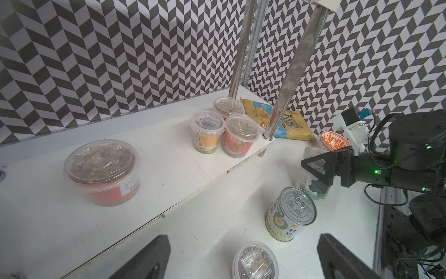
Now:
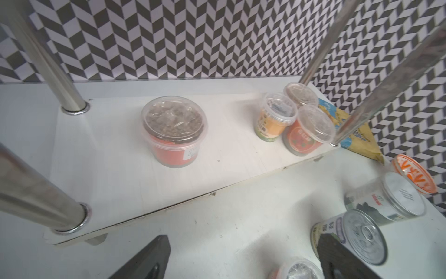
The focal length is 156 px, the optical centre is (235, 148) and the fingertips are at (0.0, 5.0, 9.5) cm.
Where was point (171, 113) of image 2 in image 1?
[97, 157]
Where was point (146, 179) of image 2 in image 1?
[87, 225]
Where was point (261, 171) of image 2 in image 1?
[206, 181]
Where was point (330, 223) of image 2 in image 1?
[274, 204]
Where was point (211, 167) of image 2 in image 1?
[156, 193]
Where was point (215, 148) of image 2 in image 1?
[157, 174]
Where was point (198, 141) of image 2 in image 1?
[132, 173]
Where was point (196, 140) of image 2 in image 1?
[129, 173]
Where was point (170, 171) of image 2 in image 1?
[113, 209]
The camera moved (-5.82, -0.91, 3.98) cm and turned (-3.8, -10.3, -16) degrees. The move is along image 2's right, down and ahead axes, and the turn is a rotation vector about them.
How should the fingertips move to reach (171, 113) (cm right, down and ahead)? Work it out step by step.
In image 1: (97, 157)
Lens distortion: small
With the camera's turn undone = (97, 157) rotated by (3.8, 10.3, 16) degrees = (143, 116)
Disparity in x = 143 − 171 = -28 px
Pixels from centre = 143 − 235 = -92 px
Depth = (focal length × move right − pixels from centre × move ahead) / disparity = (156 × (-5.82) − (-92) × 3.98) / (-28) = (-907.92 − (-366.16)) / (-28) = -541.76 / (-28) = 19.3 cm
Right of the camera ≈ -8.0 cm
Down from the camera ≈ -4.1 cm
Offset = (right, down, depth) − fingertips = (-8.0, -4.1, 19.3) − (0.0, 5.0, 9.5) = (-8.0, -9.1, 9.8) cm
Between the fingers? no
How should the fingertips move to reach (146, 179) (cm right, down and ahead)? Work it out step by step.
In image 1: (87, 225)
Lens distortion: small
With the camera's turn undone = (87, 225) rotated by (3.8, 10.3, 16) degrees = (124, 170)
Disparity in x = 124 − 146 = -22 px
Pixels from centre = 124 − 235 = -111 px
Depth = (focal length × move right − pixels from centre × move ahead) / disparity = (156 × (-5.82) − (-111) × 3.98) / (-22) = (-907.92 − (-441.78)) / (-22) = -466.14 / (-22) = 21.2 cm
Right of the camera ≈ -12.2 cm
Down from the camera ≈ 3.9 cm
Offset = (right, down, depth) − fingertips = (-12.2, 3.9, 21.2) − (0.0, 5.0, 9.5) = (-12.2, -1.1, 11.7) cm
Between the fingers? no
